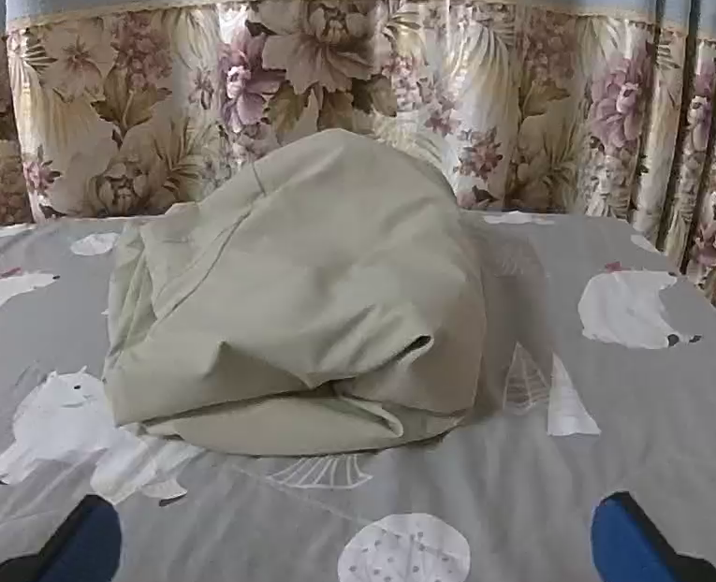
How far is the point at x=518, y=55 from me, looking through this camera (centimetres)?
59.8 centimetres.
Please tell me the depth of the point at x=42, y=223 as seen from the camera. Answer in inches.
24.5 inches.
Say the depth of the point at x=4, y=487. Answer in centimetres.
26.5 centimetres.
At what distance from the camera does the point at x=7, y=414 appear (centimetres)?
32.0 centimetres.
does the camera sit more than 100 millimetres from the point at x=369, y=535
Yes.
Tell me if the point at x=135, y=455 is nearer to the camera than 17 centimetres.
No.
